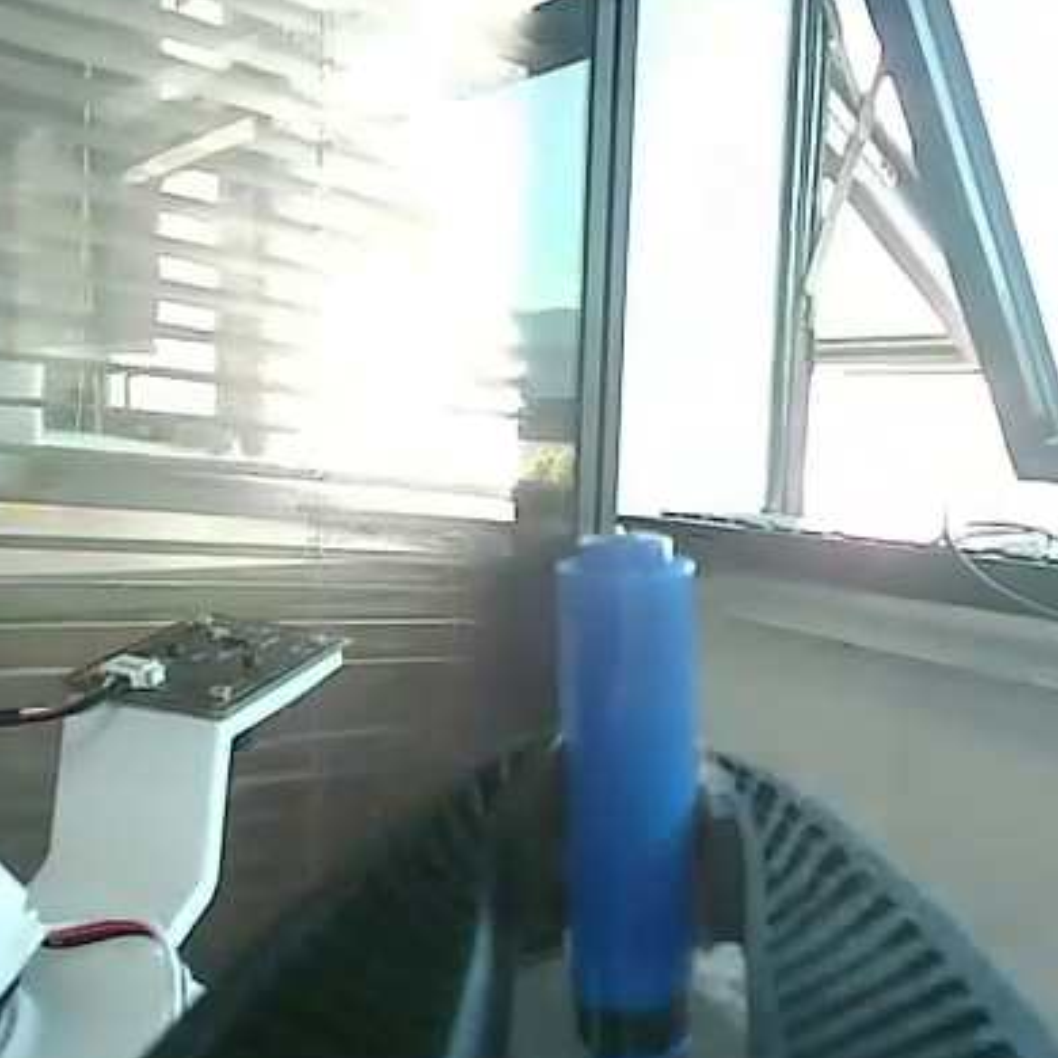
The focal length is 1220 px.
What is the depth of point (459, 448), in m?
0.707
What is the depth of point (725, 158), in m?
0.773
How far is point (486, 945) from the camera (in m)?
0.098
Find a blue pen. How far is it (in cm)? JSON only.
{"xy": [625, 590], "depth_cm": 11.5}
